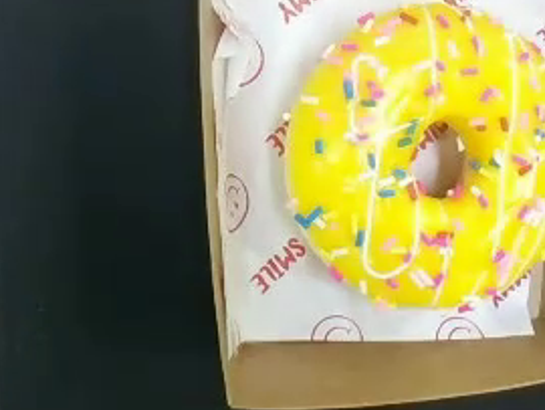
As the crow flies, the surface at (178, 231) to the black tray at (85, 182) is 1.3 in.
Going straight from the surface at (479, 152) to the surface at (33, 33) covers 5.6 in.
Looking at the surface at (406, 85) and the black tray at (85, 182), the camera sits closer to the surface at (406, 85).
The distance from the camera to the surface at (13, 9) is 8.6 in.
